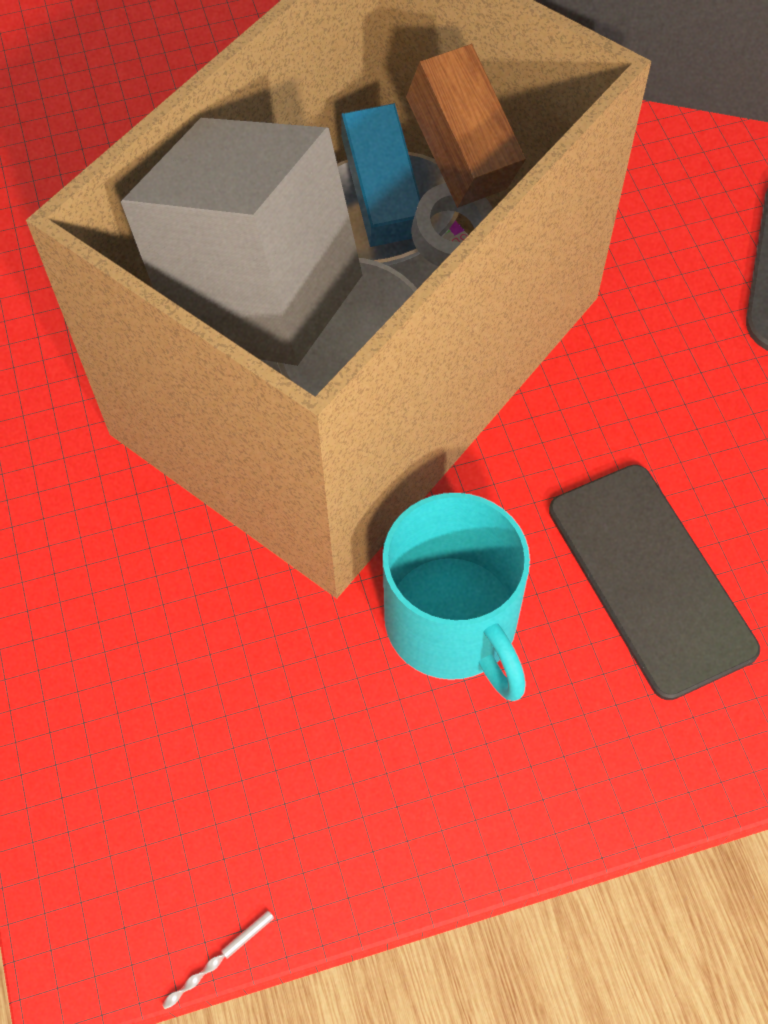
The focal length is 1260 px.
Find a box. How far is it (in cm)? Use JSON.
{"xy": [249, 233], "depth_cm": 64.7}
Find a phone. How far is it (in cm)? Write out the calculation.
Pixel: (654, 582)
Endpoints: (595, 480), (714, 681)
Size in the image = sqrt((714 - 595)**2 + (681 - 480)**2) = 234 px
Real size ~ 15.3 cm
Distance from the camera = focal length * real size / size in the image = 1260 * 15.3 / 234 = 82.4 cm
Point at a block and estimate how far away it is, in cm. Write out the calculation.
Pixel: (464, 125)
Endpoints: (433, 57), (495, 192)
Size in the image = sqrt((495 - 433)**2 + (192 - 57)**2) = 149 px
Real size ~ 8.7 cm
Distance from the camera = focal length * real size / size in the image = 1260 * 8.7 / 149 = 73.6 cm
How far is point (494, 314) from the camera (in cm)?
74.5
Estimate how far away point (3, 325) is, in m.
0.908
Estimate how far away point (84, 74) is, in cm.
102.3
